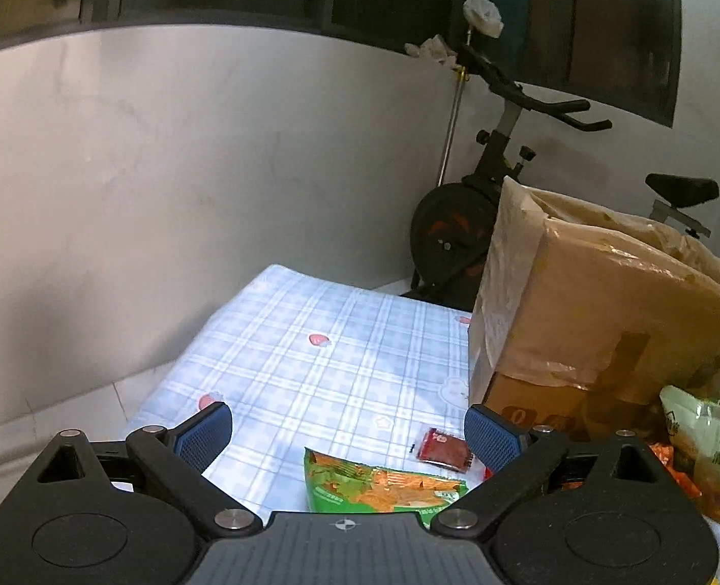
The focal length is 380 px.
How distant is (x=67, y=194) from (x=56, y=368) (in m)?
0.502

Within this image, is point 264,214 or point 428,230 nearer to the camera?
point 264,214

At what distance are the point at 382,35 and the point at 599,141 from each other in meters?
0.898

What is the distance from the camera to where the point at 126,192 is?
0.809 m

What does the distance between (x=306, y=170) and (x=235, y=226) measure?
0.952 feet

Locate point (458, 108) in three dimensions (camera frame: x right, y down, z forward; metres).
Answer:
(0.438, -0.812, 1.511)

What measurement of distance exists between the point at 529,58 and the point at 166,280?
5.462 feet

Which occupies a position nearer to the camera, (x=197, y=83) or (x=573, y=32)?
(x=197, y=83)

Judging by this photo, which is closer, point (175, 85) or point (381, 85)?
point (175, 85)

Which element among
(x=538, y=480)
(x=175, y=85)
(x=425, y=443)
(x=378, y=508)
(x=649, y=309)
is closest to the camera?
(x=538, y=480)

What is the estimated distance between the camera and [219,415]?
119 millimetres

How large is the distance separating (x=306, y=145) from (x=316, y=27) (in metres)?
0.448

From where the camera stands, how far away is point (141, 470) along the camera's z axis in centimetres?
7.9

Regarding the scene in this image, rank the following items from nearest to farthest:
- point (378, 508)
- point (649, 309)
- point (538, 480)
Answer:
1. point (538, 480)
2. point (378, 508)
3. point (649, 309)

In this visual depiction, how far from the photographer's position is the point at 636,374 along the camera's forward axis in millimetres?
279

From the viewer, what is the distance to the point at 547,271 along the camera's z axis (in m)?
0.268

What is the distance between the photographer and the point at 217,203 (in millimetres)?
1005

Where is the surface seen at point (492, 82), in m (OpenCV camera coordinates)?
(0.417, -0.659, 1.013)

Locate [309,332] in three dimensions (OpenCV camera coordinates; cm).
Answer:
(-6.4, 5.1, 48.4)

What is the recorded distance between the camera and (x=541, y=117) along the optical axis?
1258 mm

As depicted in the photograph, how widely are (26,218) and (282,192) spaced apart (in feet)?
2.462

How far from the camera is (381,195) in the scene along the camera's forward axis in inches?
56.25

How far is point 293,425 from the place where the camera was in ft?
1.129
